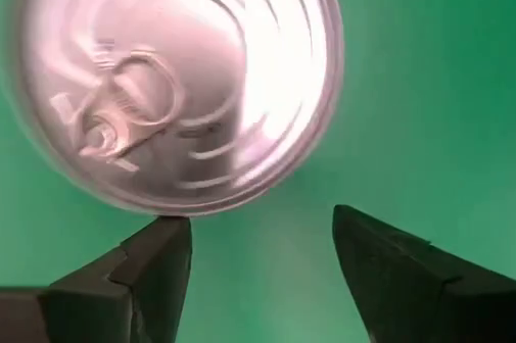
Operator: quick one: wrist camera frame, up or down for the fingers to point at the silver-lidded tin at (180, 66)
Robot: Needs to go up.
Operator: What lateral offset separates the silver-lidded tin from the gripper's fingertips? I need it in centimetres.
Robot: Roughly 2.4 centimeters left for the silver-lidded tin.
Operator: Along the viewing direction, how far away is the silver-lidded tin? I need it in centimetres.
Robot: The depth is 8.7 centimeters.
